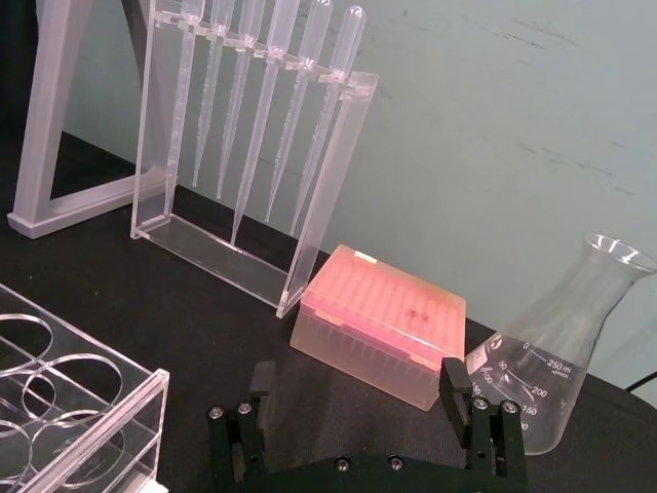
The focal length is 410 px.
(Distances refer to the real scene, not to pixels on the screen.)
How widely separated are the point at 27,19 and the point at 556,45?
2.872 ft

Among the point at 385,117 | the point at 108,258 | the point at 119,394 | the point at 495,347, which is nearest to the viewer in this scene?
the point at 119,394

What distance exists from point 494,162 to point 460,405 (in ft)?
1.822

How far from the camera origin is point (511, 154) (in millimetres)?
608

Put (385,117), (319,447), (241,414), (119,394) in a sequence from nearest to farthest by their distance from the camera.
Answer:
(241,414) → (119,394) → (319,447) → (385,117)

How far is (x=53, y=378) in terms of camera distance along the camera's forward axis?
0.226m

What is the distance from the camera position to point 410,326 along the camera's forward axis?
0.931 ft

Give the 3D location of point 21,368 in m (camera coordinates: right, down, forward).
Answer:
(-0.170, 0.067, 0.222)

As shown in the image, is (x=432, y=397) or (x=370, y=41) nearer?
(x=432, y=397)

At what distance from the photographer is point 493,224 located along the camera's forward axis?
658mm

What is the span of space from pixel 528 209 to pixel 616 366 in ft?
1.086

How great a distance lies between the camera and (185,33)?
27.8 centimetres

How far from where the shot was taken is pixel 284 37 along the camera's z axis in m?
0.261

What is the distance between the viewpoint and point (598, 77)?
53.8 cm

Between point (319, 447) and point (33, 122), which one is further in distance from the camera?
point (33, 122)

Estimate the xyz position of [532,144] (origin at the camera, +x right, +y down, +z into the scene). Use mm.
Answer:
(301, -152, 592)

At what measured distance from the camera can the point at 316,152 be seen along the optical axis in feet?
0.953

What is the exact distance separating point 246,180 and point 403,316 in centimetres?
15.8

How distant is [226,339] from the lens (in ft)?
0.964

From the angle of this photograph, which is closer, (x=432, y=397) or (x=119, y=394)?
(x=119, y=394)

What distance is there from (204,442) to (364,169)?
0.549 meters

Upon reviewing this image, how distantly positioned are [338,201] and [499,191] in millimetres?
273

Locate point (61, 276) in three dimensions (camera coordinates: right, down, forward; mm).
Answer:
(-195, 22, 293)
